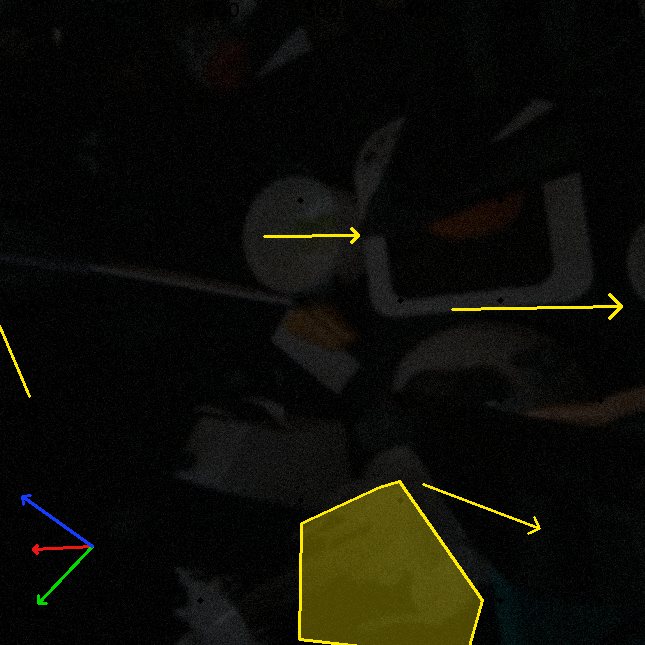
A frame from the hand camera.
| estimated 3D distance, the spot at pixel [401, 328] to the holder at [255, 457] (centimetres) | 18.6 |
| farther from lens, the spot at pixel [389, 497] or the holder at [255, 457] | holder at [255, 457] |
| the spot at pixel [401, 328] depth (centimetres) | 43.9 |
